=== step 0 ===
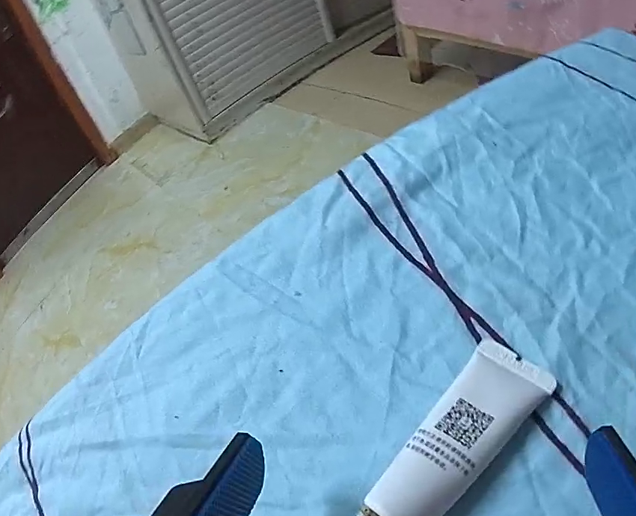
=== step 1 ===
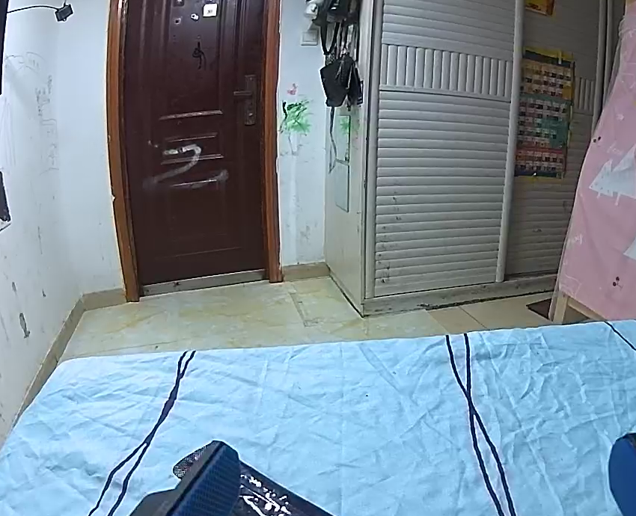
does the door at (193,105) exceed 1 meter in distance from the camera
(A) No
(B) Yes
(B)
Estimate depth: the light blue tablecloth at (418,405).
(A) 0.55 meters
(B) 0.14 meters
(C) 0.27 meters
(C)
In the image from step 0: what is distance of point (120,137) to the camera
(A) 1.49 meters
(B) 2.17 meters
(B)
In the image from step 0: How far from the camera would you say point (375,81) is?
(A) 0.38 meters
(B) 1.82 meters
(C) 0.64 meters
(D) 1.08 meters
(B)
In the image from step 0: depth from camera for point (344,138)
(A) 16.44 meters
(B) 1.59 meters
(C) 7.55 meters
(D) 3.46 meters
(B)
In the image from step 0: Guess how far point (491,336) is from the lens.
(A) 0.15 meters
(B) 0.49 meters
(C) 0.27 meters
(A)
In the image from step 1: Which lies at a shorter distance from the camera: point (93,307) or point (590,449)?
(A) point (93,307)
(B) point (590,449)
(B)
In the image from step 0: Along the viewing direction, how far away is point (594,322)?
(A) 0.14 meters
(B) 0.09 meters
(A)
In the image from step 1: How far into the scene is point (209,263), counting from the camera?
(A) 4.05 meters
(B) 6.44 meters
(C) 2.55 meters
(C)
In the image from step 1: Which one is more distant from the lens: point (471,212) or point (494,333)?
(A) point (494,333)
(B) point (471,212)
(B)
